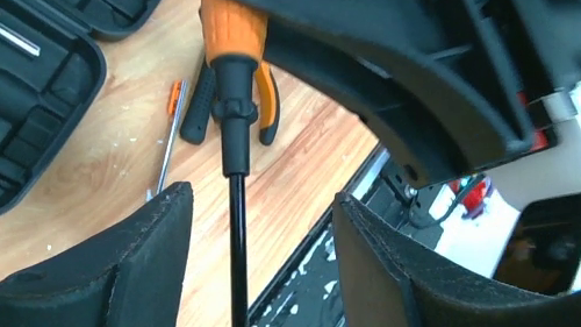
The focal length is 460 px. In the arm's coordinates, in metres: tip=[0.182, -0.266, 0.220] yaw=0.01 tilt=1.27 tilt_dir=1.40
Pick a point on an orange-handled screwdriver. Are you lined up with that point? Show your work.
Orange-handled screwdriver: pixel (234, 28)
Where the gripper would land if lowered straight down: (248, 198)
Error right in the image: about -0.013 m
Error up in the image: about 0.057 m
Image right, in the arm's axes = (cos(yaw), sin(yaw)) = (cos(0.01), sin(0.01)) = (1.000, 0.010)
Image up, in the arm's axes = (-sin(yaw), cos(yaw)) = (-0.010, 1.000)
Move = error right * image right + error up * image up = -0.013 * (1.000, 0.010) + 0.057 * (-0.010, 1.000) = (-0.014, 0.057) m
New position = tip + move = (0.182, -0.266) + (-0.014, 0.057) = (0.168, -0.209) m
Length of the move = sqrt((-0.014)^2 + 0.057^2) = 0.059 m
Lined up (within 0.02 m)? 0.059 >= 0.02, so no
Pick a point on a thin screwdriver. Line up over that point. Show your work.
Thin screwdriver: pixel (16, 40)
Where the gripper would land if lowered straight down: (248, 198)
Error right in the image: about -0.087 m
Error up in the image: about 0.124 m
Image right, in the arm's axes = (cos(yaw), sin(yaw)) = (cos(0.01), sin(0.01)) = (1.000, 0.010)
Image up, in the arm's axes = (-sin(yaw), cos(yaw)) = (-0.010, 1.000)
Move = error right * image right + error up * image up = -0.087 * (1.000, 0.010) + 0.124 * (-0.010, 1.000) = (-0.088, 0.123) m
New position = tip + move = (0.182, -0.266) + (-0.088, 0.123) = (0.094, -0.143) m
Length of the move = sqrt((-0.088)^2 + 0.123^2) = 0.151 m
Lined up to begin with (within 0.02 m)? 0.151 >= 0.02, so no
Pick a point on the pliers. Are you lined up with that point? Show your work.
Pliers: pixel (194, 122)
Where the gripper would land if lowered straight down: (248, 198)
Error right in the image: about 0.046 m (as if seen from straight overhead; perspective puts the point's pixel left of the landing spot)
Error up in the image: about 0.099 m
Image right, in the arm's axes = (cos(yaw), sin(yaw)) = (cos(0.01), sin(0.01)) = (1.000, 0.010)
Image up, in the arm's axes = (-sin(yaw), cos(yaw)) = (-0.010, 1.000)
Move = error right * image right + error up * image up = 0.046 * (1.000, 0.010) + 0.099 * (-0.010, 1.000) = (0.045, 0.099) m
New position = tip + move = (0.182, -0.266) + (0.045, 0.099) = (0.227, -0.167) m
Length of the move = sqrt(0.045^2 + 0.099^2) = 0.109 m
Lined up (within 0.02 m)? 0.109 >= 0.02, so no
